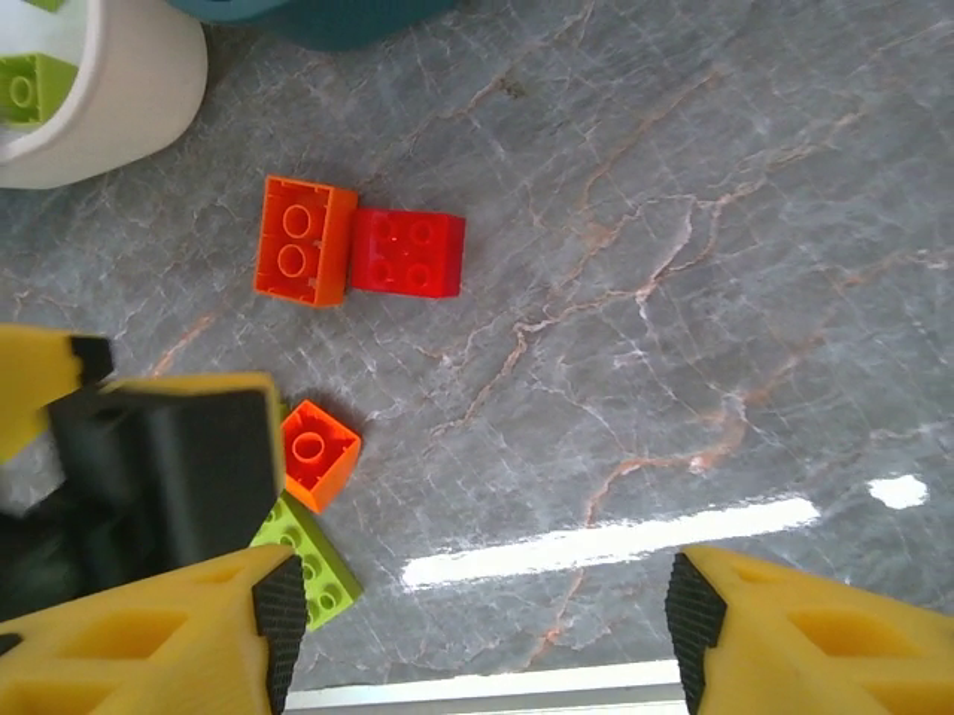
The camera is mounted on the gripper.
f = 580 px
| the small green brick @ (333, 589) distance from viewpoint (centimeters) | 26.4 |
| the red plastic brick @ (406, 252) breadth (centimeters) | 3.1 |
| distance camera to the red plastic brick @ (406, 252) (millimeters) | 221 |
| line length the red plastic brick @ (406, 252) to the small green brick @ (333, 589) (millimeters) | 157 |
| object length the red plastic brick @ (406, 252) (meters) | 0.044 |
